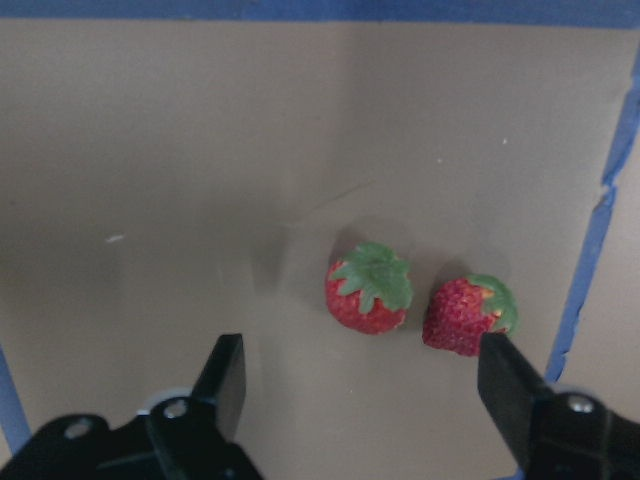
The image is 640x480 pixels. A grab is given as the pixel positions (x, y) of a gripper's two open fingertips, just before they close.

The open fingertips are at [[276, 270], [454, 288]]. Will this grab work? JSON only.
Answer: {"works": false, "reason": "blocked"}

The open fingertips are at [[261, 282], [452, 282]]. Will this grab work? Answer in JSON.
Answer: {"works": false, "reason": "blocked"}

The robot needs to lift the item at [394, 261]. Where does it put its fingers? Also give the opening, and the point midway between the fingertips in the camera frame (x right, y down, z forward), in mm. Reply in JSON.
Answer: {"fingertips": [[298, 310], [430, 247]], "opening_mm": 55, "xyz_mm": [14, 15, 177]}

